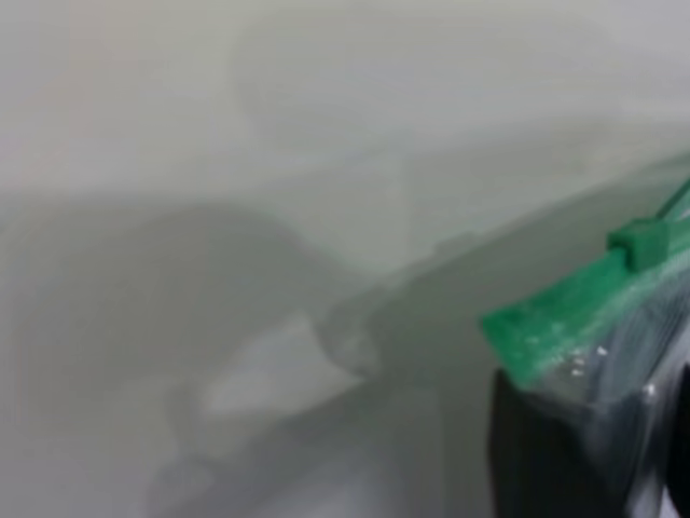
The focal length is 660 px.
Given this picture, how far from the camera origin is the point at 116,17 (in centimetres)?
13.0

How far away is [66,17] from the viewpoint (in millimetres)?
126

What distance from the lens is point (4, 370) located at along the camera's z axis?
0.116 m

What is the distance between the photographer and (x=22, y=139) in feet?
0.394
